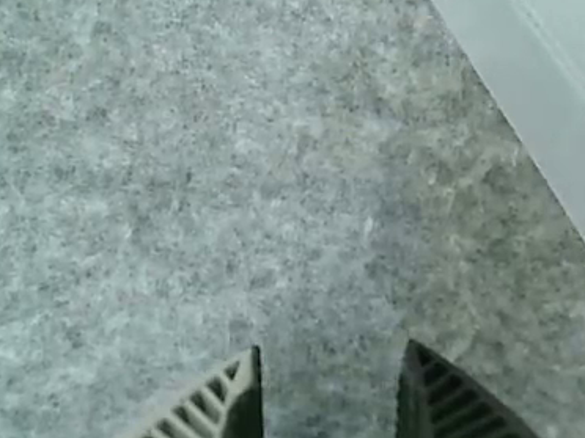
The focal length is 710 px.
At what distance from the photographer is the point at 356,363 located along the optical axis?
151 mm

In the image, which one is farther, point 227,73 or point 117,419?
point 227,73

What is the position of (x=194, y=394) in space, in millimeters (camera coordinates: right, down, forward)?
(-16, 28, 112)

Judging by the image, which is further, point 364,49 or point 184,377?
point 364,49

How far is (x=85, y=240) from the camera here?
154 mm

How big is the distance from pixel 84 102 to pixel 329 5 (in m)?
0.063

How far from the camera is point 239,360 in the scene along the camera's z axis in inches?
4.82

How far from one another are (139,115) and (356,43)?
5.5 cm

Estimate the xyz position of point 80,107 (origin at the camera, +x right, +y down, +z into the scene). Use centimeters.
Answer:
(-4.8, -2.5, 16.4)

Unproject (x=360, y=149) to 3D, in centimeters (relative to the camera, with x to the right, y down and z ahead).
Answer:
(1.6, -1.6, 16.6)

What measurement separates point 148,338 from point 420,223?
66mm

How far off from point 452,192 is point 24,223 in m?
0.095

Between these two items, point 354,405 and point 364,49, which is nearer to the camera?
point 354,405

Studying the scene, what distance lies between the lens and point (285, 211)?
0.160 metres

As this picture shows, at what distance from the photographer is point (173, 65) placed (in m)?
0.169

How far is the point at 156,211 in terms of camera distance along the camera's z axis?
15.7 cm

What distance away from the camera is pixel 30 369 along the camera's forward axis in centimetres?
14.5

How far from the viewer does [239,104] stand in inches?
6.58

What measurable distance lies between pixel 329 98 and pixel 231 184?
3.2 centimetres

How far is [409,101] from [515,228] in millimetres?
39

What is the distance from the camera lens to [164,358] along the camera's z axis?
0.147 meters
